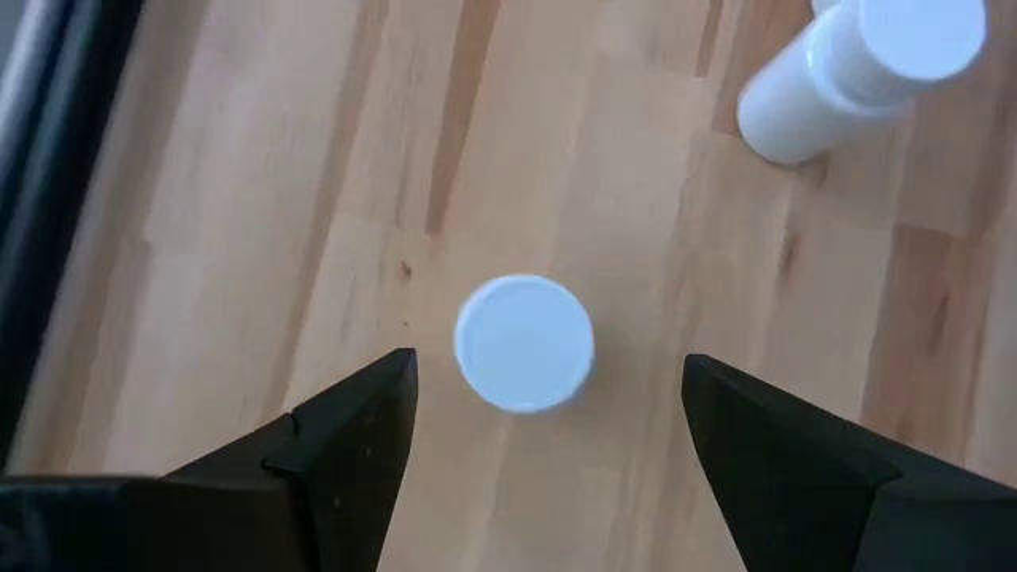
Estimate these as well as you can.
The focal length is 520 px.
Query: Which way, left or right, should you tell someone standing in front of the camera and facing it to turn so the white bottle located at [881, 48] is straight ahead?
Result: left
Query: Viewing this photo upside down, on which side of the round cap located at [525, 328] does the white bottle located at [881, 48] appear: right or left?
Result: left
